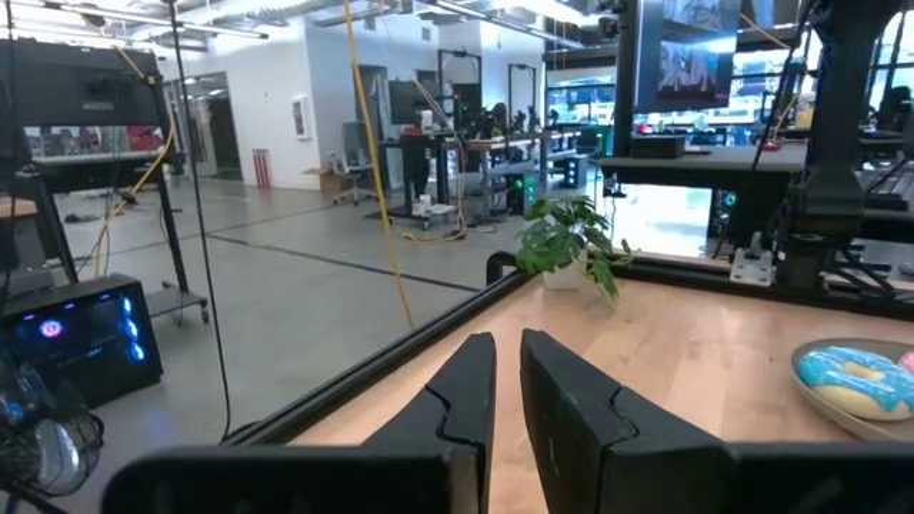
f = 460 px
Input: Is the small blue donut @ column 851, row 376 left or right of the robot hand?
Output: right
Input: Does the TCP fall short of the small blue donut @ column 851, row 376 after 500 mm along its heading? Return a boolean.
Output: false
